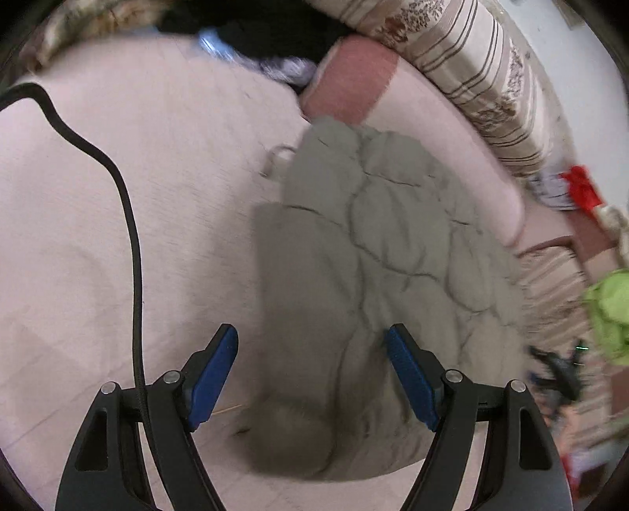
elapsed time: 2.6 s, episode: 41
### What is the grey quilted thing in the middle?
A padded fabric item

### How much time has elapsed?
The elapsed time is 2.6 s.

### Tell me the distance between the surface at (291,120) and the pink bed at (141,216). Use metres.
0.271 m

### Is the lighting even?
The light is fairly soft and even, with gentle shadows around the fabric in the middle.

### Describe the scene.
A grey quilted fabric item lies on a pale pink cover, with black gripper fingers with blue pads in the foreground. A black cable curves down the left side. Striped and patterned cushions and some clothes-like items, including something bright green, are along the back and right.

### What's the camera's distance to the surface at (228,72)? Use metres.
0.267 m

